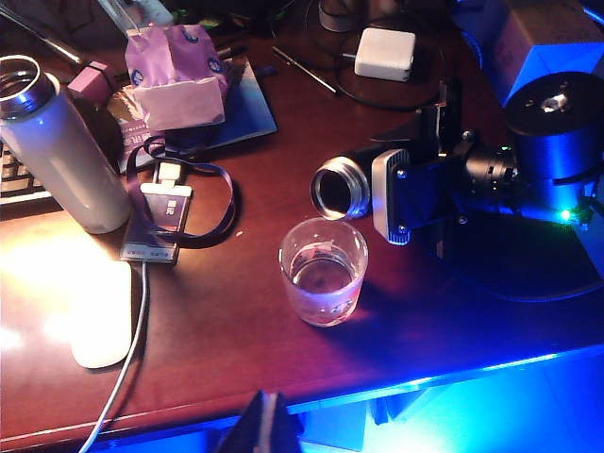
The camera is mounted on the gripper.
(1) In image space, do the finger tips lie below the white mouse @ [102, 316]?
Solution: yes
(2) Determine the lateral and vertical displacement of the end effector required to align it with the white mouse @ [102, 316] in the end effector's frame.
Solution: left: 20.6 centimeters, down: 21.4 centimeters
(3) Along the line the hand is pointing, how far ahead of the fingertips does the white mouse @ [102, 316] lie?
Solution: approximately 27.5 centimeters
